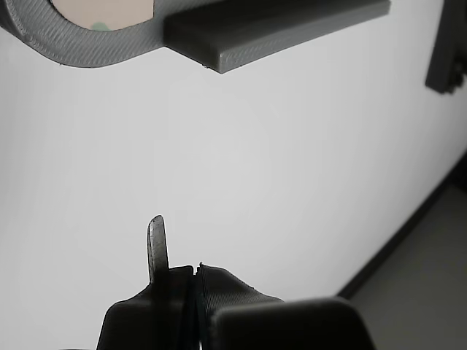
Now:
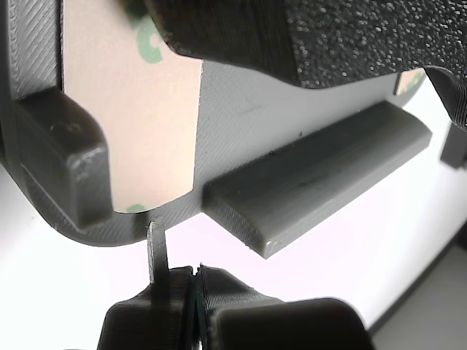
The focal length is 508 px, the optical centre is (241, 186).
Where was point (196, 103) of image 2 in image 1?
out of view
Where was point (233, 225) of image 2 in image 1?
[191, 49]
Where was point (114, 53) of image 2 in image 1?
out of view
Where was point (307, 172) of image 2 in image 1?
[262, 11]
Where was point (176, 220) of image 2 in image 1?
[140, 50]
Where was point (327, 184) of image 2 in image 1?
[281, 19]
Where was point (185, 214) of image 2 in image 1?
[148, 44]
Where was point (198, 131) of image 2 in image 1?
out of view
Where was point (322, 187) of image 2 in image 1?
[275, 20]
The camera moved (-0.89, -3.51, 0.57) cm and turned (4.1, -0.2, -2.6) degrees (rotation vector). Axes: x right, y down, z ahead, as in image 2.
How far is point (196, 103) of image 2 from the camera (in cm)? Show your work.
Match in image 1: out of view, so can't triangulate
Estimated depth: about 10.2 cm
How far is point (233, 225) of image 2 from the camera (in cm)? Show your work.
Match in image 1: (191, 49)
Lens distortion: too large to triangulate
Estimated depth: about 11.6 cm
